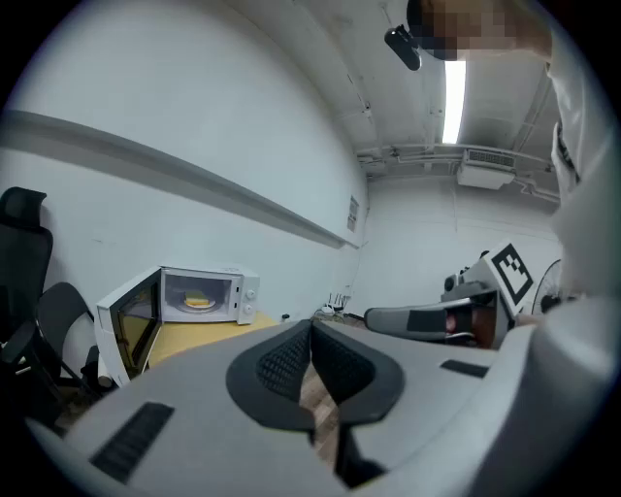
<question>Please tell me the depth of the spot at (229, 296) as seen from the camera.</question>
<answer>about 62 cm</answer>
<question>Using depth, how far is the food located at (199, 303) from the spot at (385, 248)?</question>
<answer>about 292 cm</answer>
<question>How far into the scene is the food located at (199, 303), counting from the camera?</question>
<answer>about 58 cm</answer>
